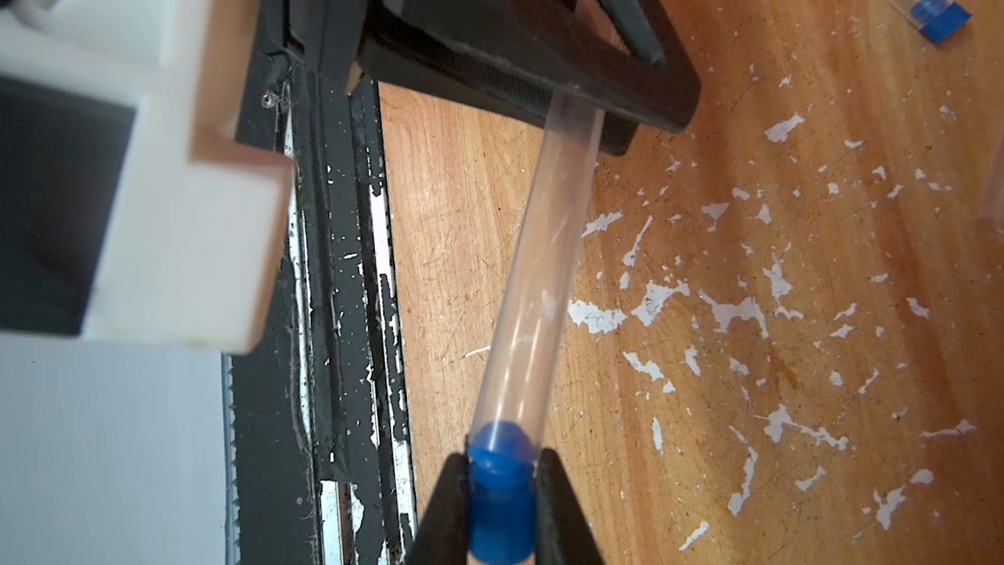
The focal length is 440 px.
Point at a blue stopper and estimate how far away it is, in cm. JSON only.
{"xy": [501, 451], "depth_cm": 8.6}
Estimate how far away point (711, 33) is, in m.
0.249
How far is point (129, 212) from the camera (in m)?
0.059
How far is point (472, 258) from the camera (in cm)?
26.3
